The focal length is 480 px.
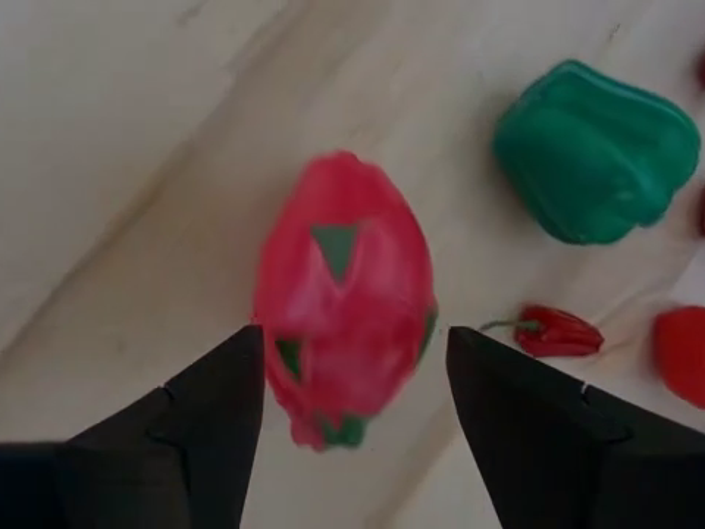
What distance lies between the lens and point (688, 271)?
21.8cm

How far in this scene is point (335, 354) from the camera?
0.108 metres

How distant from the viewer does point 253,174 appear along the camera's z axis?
139 mm

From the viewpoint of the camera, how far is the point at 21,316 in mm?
119

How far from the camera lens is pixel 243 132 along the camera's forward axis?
13.7 cm

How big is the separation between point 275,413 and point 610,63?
17.7 cm

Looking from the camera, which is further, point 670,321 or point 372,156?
point 670,321

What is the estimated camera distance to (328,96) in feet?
0.476

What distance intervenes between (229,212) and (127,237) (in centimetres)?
3.0

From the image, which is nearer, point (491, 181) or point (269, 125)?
point (269, 125)

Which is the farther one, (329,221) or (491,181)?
(491,181)

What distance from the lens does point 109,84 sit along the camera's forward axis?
12.1 cm

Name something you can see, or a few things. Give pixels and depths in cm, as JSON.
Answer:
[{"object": "chili", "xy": [557, 331], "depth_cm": 17.9}, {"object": "green toy pepper", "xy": [597, 147], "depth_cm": 14.1}]

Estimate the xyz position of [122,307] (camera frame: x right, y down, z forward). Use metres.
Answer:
(-0.065, 0.012, 0.129)

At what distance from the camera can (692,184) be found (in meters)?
0.212

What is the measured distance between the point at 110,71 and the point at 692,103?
0.221m

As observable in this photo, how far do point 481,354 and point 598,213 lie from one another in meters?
0.078

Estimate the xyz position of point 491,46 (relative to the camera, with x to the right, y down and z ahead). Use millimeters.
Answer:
(47, -74, 166)
